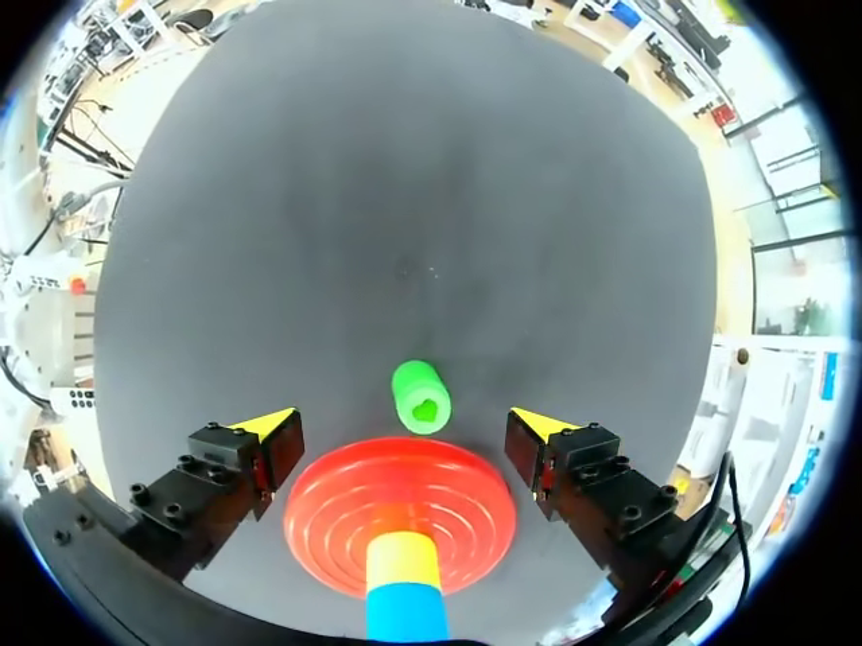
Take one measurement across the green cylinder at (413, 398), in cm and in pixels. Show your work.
Actual span ≈ 2.4 cm
Opposite edges: (394, 402), (448, 392)
Span in the image = √((448 − 394)² + (402 − 392)²) = 55 px
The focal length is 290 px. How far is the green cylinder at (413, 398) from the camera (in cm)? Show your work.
Distance = focal length × actual span ÷ span in the image = 290 × 2.4 ÷ 55 = 12.7 cm
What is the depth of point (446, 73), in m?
0.17
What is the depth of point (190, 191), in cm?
15.8
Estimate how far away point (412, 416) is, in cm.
11.7
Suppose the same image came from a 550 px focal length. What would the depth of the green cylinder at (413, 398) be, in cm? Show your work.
Distance = focal length × actual span ÷ span in the image = 550 × 2.4 ÷ 55 = 24.0 cm
